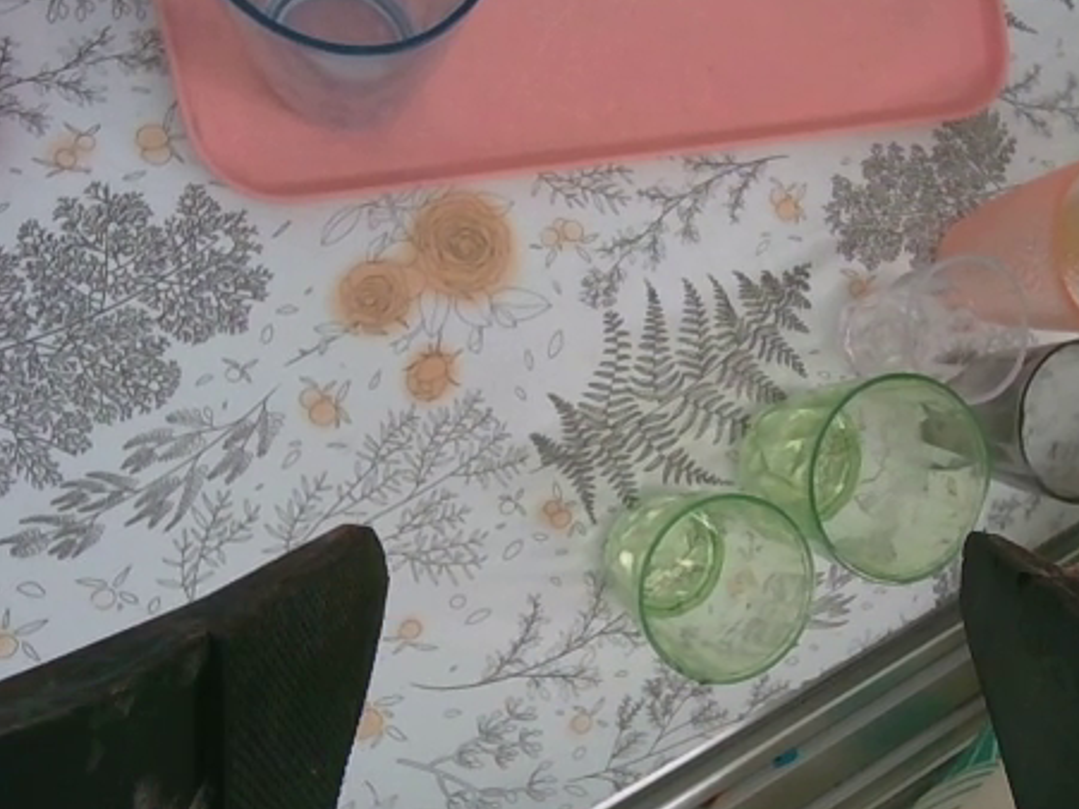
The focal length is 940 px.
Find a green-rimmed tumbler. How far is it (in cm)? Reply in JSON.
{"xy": [709, 566], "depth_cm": 38.8}
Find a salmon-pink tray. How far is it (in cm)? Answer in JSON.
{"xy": [683, 3], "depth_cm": 41.8}
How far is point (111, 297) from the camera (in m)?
0.352
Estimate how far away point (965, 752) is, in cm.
46.1
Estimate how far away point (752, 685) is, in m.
0.451
